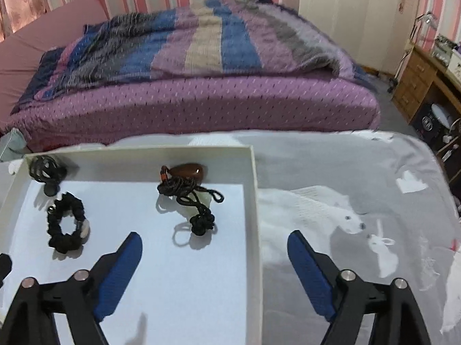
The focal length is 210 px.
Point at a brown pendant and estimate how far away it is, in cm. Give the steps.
Pixel: (195, 171)
Edge pixels: (175, 166), (204, 175)
Apparent span = sqrt((204 - 175)^2 + (175 - 166)^2) = 30 px
Real span ≈ 3.2 cm
Depth = focal length * real span / apparent span = 210 * 3.2 / 30 = 22.4 cm
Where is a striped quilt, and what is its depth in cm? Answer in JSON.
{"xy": [219, 37], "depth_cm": 96.7}
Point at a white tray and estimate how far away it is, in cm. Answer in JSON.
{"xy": [183, 329], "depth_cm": 14.3}
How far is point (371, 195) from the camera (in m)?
0.197
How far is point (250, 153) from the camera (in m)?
0.203
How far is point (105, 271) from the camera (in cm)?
7.3
